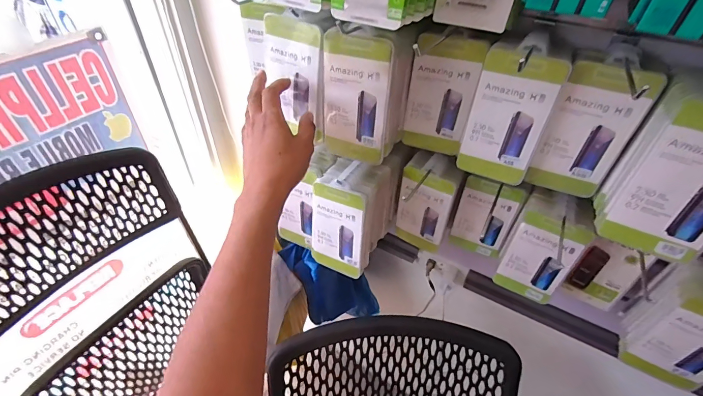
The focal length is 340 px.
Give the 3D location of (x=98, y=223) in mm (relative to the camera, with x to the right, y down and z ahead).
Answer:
(-534, 53, 718)

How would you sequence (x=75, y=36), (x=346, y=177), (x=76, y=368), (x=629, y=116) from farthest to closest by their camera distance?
1. (x=76, y=368)
2. (x=75, y=36)
3. (x=346, y=177)
4. (x=629, y=116)

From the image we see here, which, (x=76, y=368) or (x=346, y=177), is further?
(x=76, y=368)

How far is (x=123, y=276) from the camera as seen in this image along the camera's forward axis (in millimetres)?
871

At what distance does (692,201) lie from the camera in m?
0.341

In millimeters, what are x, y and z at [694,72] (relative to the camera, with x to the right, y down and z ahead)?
(348, -127, 346)

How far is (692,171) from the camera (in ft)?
1.080

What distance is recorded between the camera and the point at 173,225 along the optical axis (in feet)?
3.146

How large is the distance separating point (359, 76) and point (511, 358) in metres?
0.588

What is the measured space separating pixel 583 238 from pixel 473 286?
339mm

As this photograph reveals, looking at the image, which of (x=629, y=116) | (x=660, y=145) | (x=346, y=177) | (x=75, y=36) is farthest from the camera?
(x=75, y=36)

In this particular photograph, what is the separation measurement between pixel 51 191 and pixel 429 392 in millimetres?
840

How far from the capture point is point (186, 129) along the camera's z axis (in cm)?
97.8

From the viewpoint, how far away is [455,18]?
1.277 ft

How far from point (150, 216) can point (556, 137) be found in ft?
2.650

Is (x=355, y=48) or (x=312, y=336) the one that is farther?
(x=312, y=336)

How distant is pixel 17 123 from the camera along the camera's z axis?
56.9cm

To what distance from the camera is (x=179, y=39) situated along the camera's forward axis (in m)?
0.723

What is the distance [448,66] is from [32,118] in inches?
27.10

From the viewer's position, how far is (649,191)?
35.5 centimetres

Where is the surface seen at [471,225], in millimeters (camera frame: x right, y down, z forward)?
(214, 49, 607)

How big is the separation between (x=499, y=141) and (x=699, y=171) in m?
0.190

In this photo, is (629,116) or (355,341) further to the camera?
(355,341)
